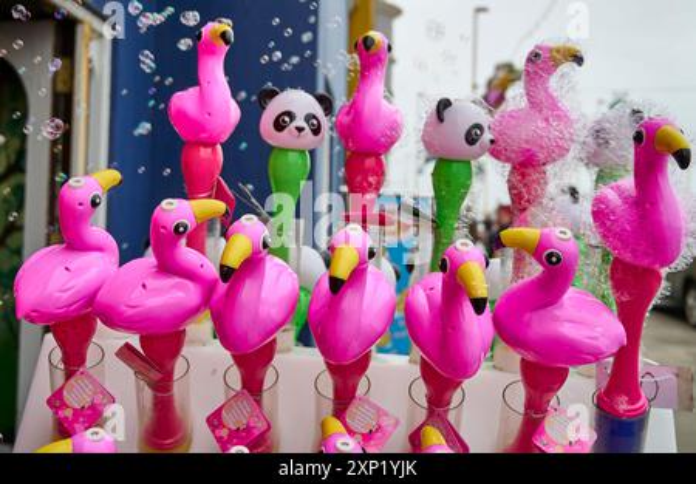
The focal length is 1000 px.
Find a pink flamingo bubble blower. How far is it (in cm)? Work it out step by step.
Position in the image: (639, 251)
Edge pixels: (617, 415), (658, 118)
Span in the image = √((658 - 617)² + (415 - 118)²) = 300 px
Physical span ≈ 29.0 cm
Depth = focal length · physical span / span in the image = 1000 · 29.0 / 300 = 96.7 cm
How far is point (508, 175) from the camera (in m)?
1.142
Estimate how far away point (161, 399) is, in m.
1.072
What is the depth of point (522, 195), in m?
1.127
